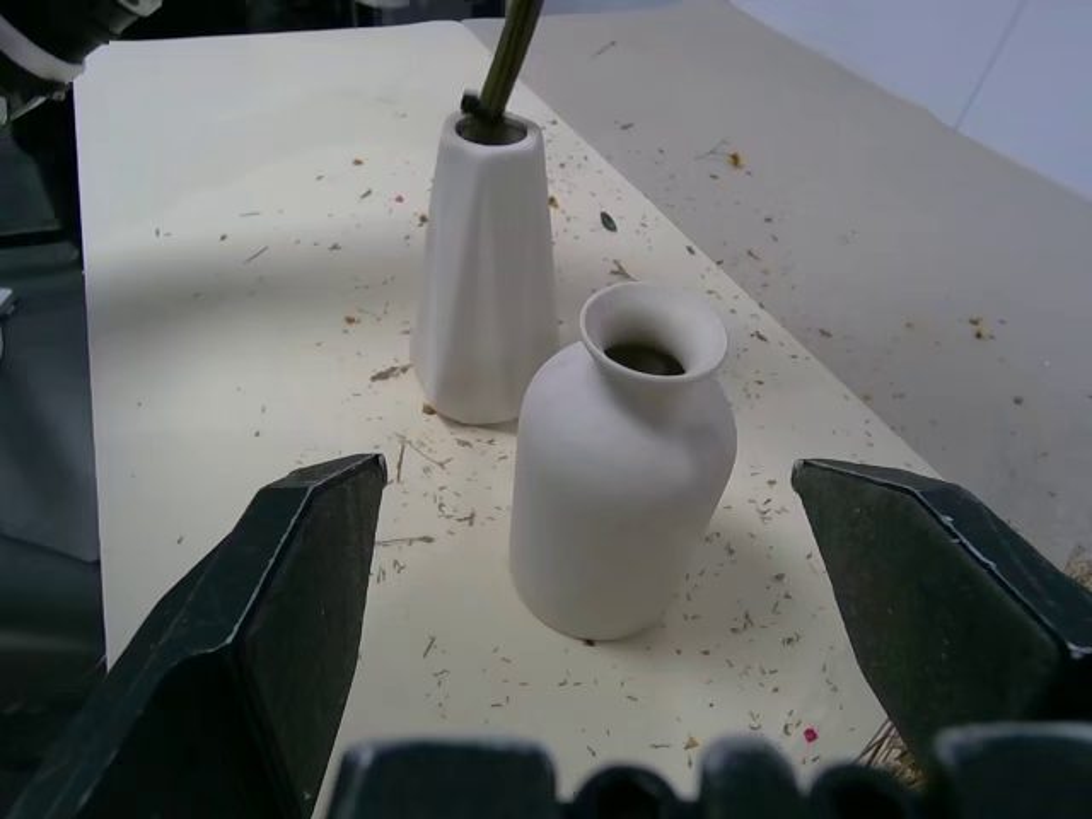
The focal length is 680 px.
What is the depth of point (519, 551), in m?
0.27
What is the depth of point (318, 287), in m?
0.42
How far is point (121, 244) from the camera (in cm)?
42.9
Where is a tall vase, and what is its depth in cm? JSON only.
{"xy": [627, 425], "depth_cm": 20.1}
